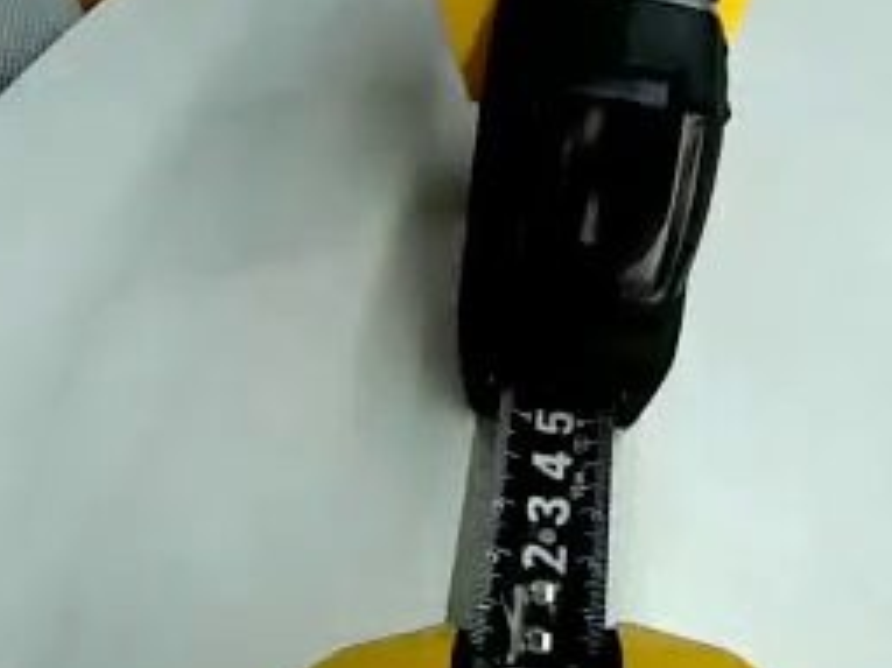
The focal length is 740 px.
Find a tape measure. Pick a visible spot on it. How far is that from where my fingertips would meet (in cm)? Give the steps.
Where the fingertips would meet: pixel (561, 605), depth ≈ 12.5 cm
Tape measure: pixel (540, 606), depth ≈ 11.8 cm
Ahead = object depth − fingertip depth = 11.8 − 12.5 = -0.7 cm
Right of the fingertips ≈ -0.4 cm
Down from the fingertips ≈ -0.3 cm
Total distance = √(ahead² + right² + down²) = √((-0.7)² + (-0.4)² + (-0.3)²) = 0.9 cm
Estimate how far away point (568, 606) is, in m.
0.119
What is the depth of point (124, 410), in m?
0.151
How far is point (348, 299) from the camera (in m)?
0.184
